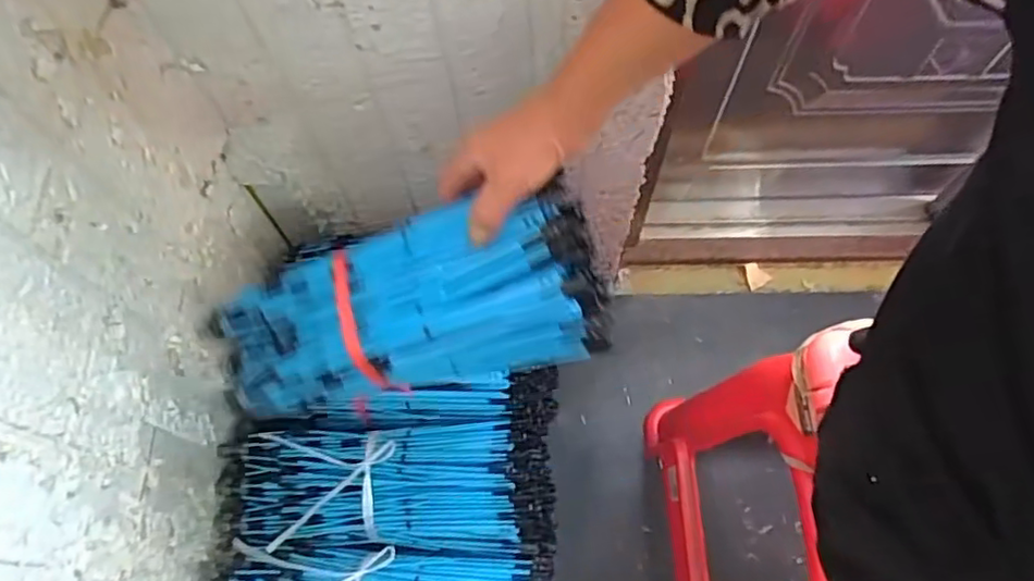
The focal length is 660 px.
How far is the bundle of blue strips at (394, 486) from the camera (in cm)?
65.3
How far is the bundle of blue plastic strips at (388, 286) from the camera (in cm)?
50.4
